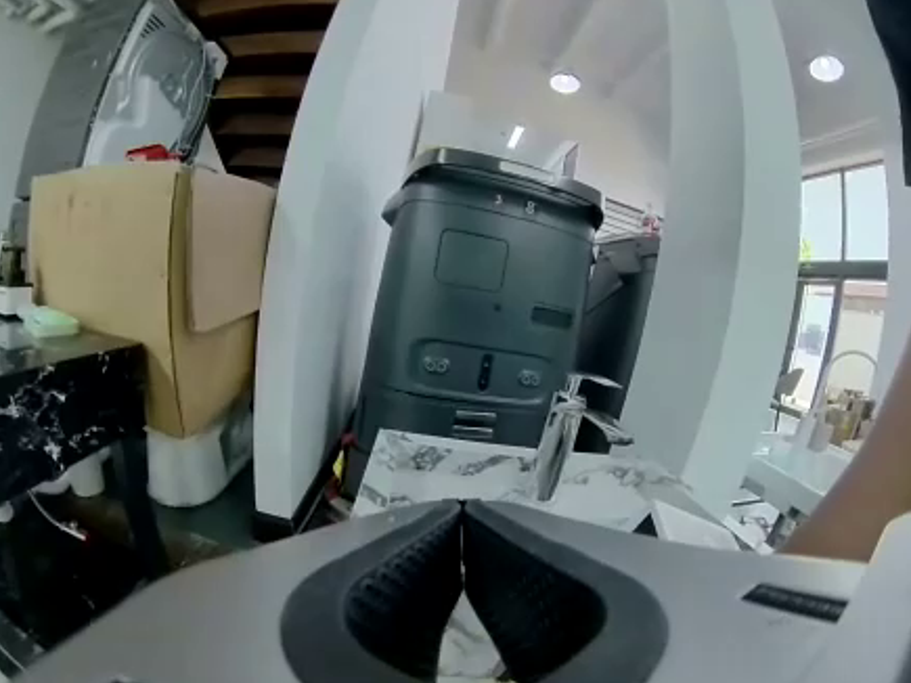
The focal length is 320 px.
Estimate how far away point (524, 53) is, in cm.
388.5
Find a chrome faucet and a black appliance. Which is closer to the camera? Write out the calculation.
Chrome faucet: pixel (558, 434), depth ≈ 37.0 cm
Black appliance: pixel (480, 306), depth ≈ 71.6 cm
Compare the depths: 37.0 < 71.6
Answer: chrome faucet
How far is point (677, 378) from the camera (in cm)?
55.4
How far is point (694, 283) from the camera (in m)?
0.54
